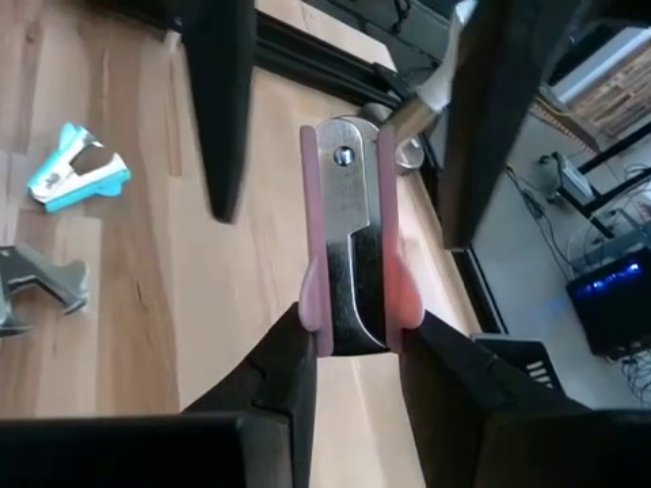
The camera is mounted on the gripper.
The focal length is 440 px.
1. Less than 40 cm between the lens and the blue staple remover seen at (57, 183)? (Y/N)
Y.
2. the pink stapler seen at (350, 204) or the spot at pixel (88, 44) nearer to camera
The pink stapler seen at (350, 204).
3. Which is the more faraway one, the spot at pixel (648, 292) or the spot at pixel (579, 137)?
The spot at pixel (579, 137).
